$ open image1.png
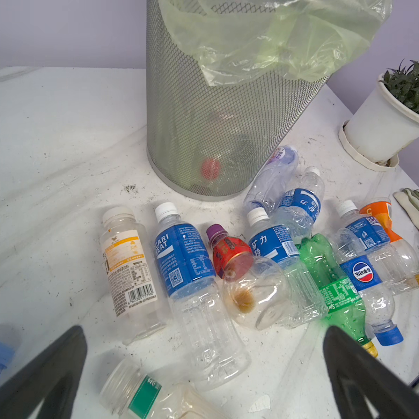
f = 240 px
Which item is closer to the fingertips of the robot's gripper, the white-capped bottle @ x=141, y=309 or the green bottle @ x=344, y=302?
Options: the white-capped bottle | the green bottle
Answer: the white-capped bottle
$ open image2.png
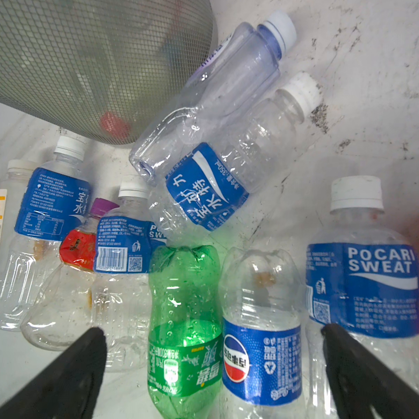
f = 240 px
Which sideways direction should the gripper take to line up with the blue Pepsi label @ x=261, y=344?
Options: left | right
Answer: right
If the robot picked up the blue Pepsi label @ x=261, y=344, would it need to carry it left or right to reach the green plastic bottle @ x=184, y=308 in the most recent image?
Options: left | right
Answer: left
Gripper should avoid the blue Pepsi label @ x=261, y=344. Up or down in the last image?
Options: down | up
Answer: up
